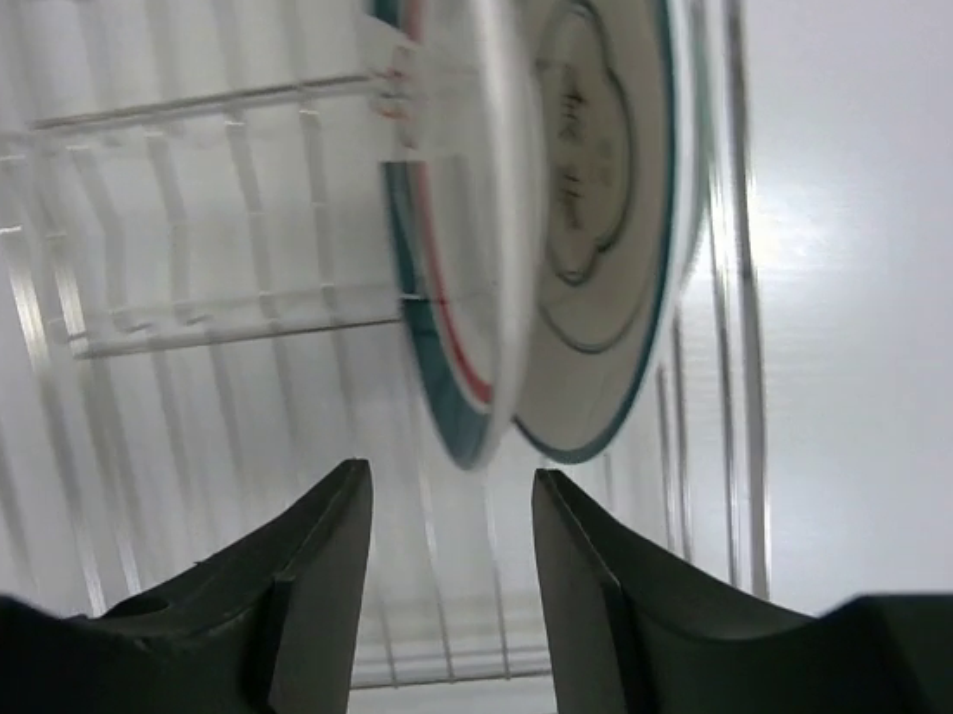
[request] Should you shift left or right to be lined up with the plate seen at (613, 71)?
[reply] right
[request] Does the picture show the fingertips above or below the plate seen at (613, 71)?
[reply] below
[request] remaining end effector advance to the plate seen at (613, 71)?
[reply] 10.1 cm
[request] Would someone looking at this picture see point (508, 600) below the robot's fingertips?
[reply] yes
